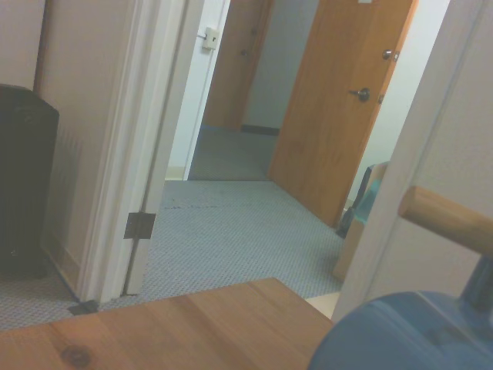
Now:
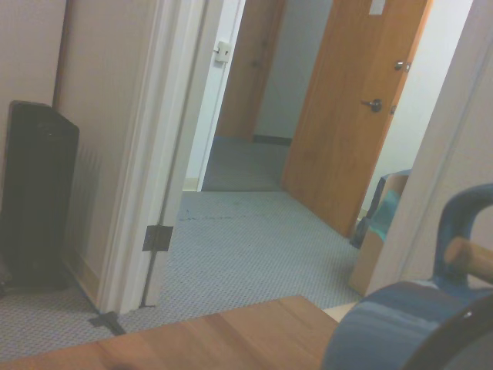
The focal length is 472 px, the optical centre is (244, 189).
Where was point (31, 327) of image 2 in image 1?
[9, 314]
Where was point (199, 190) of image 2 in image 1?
[185, 179]
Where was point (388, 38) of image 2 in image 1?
[377, 27]
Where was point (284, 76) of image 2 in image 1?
[273, 65]
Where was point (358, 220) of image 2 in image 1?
[344, 210]
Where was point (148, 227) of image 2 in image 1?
[129, 214]
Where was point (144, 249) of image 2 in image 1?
[125, 236]
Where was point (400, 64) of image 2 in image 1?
[388, 53]
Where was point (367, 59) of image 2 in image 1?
[355, 48]
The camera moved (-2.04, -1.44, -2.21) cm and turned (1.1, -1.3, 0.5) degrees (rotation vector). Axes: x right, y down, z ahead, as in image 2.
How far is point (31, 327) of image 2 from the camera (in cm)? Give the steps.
Match in image 1: (9, 314)
Lens distortion: small
Without the rotation = (9, 314) rotated by (-1.1, 1.3, -0.5) degrees = (22, 324)
Parallax in x = 22 - 31 = -9 px, too small to triangulate
Depth ≈ 158.9 cm
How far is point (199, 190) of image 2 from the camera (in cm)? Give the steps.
Match in image 1: (185, 179)
Lens distortion: small
Without the rotation = (185, 179) rotated by (-1.1, 1.3, -0.5) degrees = (196, 189)
Parallax in x = 196 - 199 = -3 px, too small to triangulate
Depth ≈ 343.4 cm
